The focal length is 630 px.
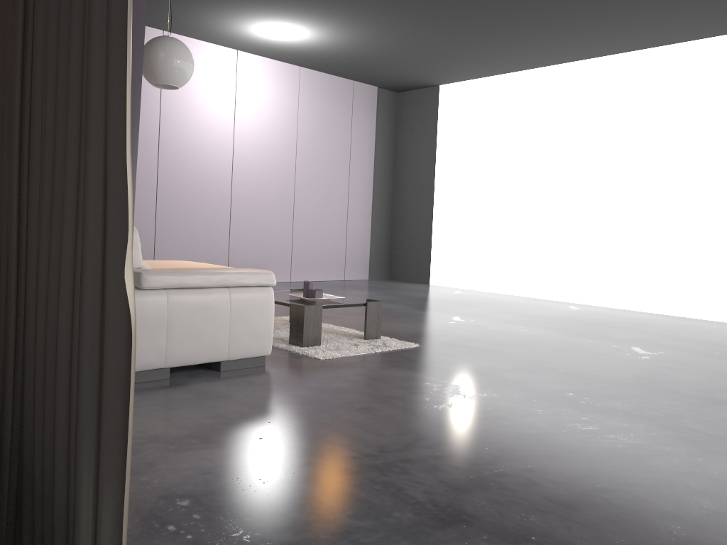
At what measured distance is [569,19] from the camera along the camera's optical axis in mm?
6343

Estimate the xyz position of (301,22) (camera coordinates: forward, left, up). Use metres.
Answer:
(6.83, 0.67, 2.38)

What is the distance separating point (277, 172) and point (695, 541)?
739cm

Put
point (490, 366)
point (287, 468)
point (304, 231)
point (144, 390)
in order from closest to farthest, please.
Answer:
point (287, 468) < point (144, 390) < point (490, 366) < point (304, 231)

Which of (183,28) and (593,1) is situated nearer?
(593,1)

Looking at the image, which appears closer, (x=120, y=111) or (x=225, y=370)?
(x=120, y=111)

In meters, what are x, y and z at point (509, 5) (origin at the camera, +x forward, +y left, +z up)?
(6.03, -1.40, 2.27)

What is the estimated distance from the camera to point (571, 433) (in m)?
2.55

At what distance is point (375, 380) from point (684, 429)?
1.45 metres

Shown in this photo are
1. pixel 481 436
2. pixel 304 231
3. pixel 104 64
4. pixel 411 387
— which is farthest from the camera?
pixel 304 231

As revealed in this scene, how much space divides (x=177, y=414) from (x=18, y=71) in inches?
62.0

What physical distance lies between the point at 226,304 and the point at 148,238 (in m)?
4.47

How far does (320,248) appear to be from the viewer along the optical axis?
29.9 ft

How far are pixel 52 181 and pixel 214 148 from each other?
6889 millimetres

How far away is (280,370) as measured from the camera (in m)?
3.41

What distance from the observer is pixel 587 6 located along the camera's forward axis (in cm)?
595

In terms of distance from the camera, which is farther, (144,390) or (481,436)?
(144,390)

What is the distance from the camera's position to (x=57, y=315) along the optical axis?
1.14m

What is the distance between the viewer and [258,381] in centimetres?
315

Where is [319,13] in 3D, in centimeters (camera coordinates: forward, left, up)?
(653, 46, 236)

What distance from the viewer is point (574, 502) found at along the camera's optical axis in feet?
6.18

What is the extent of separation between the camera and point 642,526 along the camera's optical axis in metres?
1.74

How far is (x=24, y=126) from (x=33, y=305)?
0.42m
